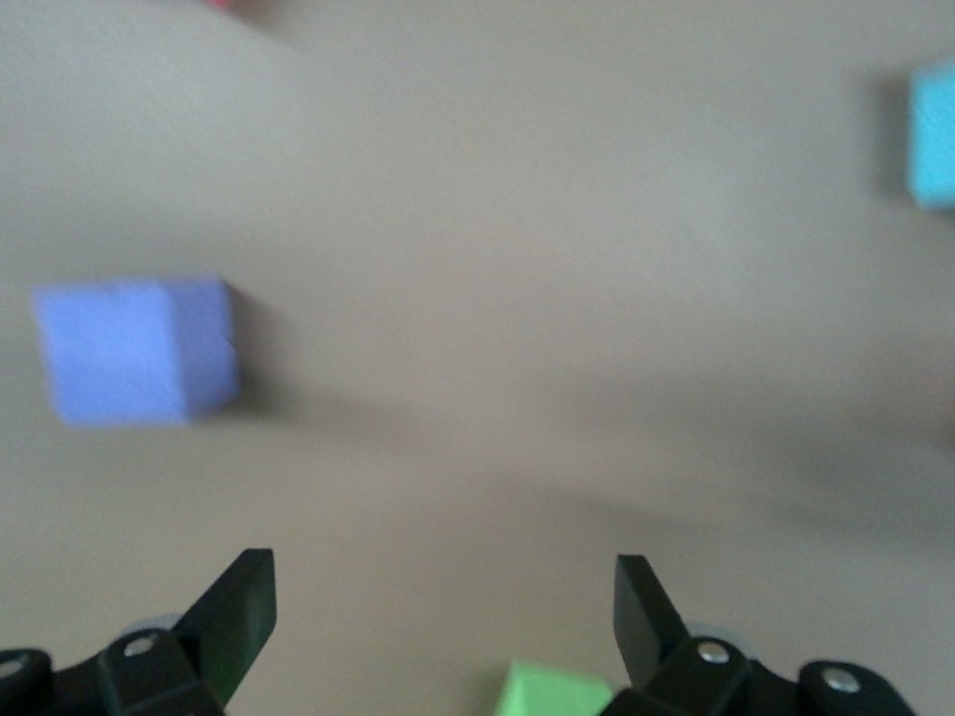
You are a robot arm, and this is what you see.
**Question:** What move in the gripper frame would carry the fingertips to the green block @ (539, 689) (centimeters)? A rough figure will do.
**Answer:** It's 4 cm right, 15 cm down and 17 cm forward.

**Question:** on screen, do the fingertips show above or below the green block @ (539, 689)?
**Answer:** The fingertips appear above the green block @ (539, 689) in the image.

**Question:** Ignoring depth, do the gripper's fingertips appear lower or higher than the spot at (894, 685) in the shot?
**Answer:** The gripper's fingertips are higher in the shot.

